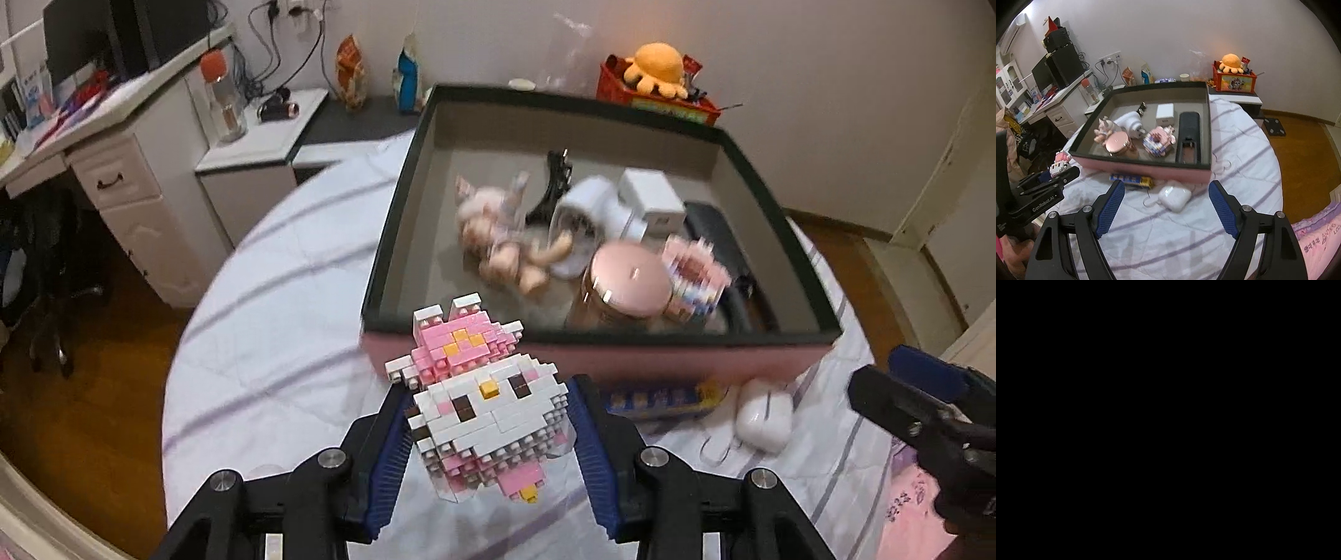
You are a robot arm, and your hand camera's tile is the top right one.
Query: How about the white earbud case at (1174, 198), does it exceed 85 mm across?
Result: Nope
